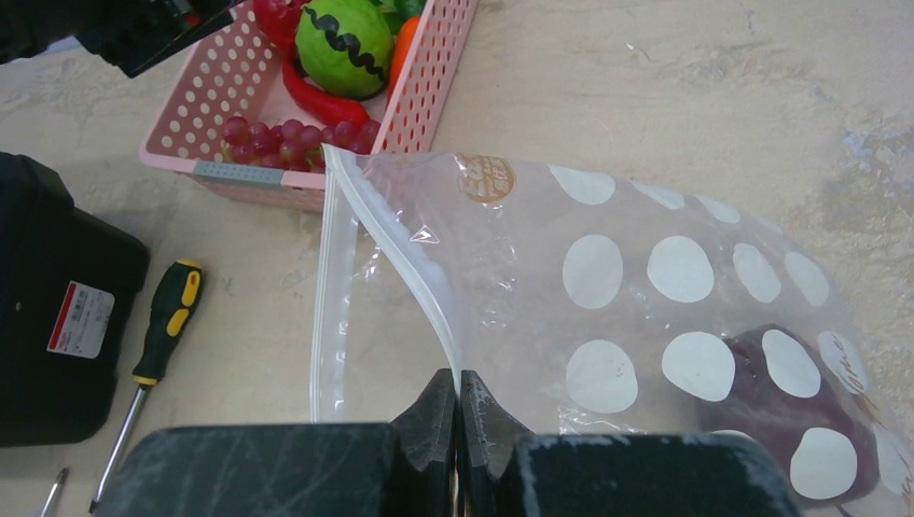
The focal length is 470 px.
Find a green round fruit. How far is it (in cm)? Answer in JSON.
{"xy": [344, 38], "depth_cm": 36.1}
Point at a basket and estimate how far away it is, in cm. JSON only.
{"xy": [230, 78], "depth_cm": 41.9}
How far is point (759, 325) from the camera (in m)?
0.24
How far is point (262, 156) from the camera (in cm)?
37.4
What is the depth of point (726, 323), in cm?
23.7
